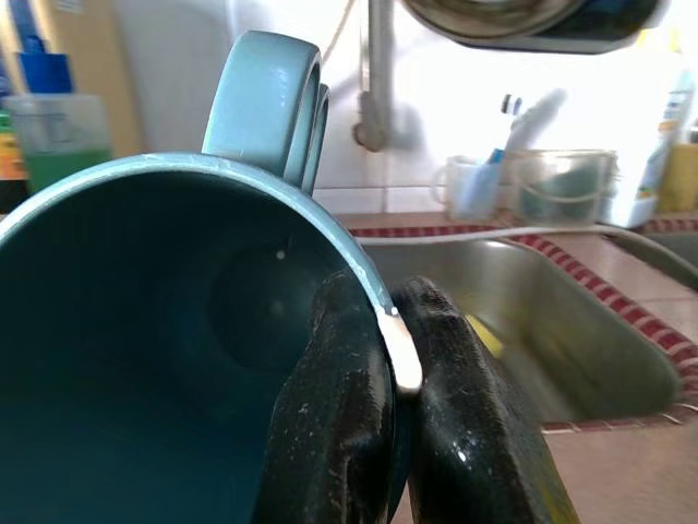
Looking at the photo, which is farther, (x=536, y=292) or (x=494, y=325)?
(x=494, y=325)

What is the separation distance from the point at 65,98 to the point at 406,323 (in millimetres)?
334

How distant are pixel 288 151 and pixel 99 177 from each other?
3.7cm

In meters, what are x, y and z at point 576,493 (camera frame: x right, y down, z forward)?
(0.108, 0.112, 0.208)

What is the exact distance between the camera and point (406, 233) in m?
0.548

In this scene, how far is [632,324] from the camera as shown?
364mm

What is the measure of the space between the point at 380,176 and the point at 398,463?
0.548 meters

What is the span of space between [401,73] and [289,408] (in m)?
0.553

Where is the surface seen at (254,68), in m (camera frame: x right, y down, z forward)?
(-0.021, -0.041, 0.093)

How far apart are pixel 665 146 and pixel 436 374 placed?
2.003ft

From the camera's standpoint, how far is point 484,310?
0.567 m

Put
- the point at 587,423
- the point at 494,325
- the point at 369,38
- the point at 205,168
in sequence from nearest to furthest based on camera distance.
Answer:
the point at 205,168 → the point at 587,423 → the point at 369,38 → the point at 494,325

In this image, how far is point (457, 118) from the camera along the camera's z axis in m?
0.573

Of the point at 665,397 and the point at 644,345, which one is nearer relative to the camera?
the point at 665,397

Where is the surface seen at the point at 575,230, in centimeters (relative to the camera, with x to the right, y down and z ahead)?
(27.3, -3.7, 52.9)

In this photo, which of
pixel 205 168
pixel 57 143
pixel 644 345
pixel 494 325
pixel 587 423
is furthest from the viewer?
pixel 494 325

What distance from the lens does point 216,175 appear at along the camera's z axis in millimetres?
77

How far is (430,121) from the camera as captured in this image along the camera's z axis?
57.2 centimetres

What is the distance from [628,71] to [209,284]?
0.570m

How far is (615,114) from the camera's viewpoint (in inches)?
20.69

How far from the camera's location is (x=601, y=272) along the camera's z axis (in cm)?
44.1

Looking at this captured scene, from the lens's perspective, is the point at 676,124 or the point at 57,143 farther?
the point at 676,124

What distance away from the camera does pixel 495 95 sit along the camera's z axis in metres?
0.565
